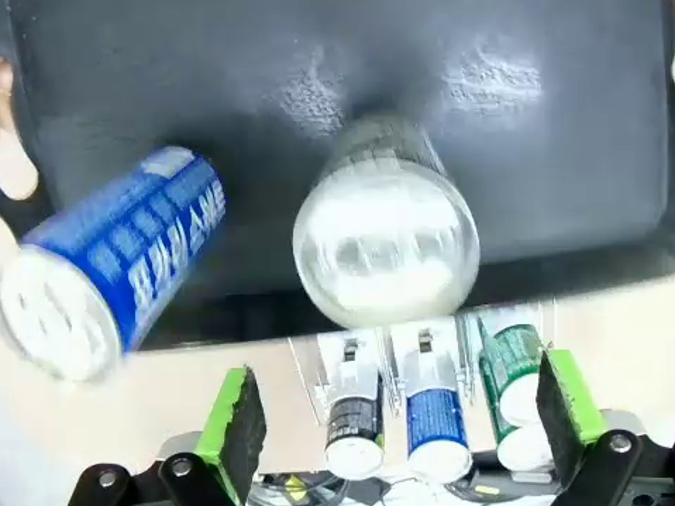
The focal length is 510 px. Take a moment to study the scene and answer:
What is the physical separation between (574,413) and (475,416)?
47.7cm

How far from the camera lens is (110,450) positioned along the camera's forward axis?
0.625m

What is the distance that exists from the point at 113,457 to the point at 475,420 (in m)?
0.486

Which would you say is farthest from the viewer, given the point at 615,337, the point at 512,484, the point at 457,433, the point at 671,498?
the point at 512,484

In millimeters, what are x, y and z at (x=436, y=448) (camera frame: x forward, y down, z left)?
(381, 156, -77)

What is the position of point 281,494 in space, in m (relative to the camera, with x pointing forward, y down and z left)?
(0.797, 0.407, 0.098)

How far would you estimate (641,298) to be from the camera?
0.470m

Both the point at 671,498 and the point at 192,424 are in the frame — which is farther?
the point at 192,424

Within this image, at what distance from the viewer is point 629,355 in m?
0.499

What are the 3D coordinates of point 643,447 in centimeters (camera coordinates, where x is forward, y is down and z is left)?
(8.6, 4.0, -6.1)

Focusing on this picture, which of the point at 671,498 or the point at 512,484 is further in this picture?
the point at 512,484

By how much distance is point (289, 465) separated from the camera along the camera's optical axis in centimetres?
59.7

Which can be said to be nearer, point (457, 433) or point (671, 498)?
point (671, 498)

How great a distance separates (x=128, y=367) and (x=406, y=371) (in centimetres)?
32.1

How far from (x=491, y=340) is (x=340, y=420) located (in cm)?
14.7

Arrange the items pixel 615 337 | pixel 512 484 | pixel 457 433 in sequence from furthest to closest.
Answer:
1. pixel 512 484
2. pixel 615 337
3. pixel 457 433

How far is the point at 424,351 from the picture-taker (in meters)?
0.472

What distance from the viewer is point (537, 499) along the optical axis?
79.1cm

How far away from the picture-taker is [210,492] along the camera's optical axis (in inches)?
3.72

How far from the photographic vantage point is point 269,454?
0.592m

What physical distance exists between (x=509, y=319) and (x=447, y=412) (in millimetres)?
96

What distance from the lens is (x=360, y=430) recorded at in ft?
1.354

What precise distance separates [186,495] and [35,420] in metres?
0.693
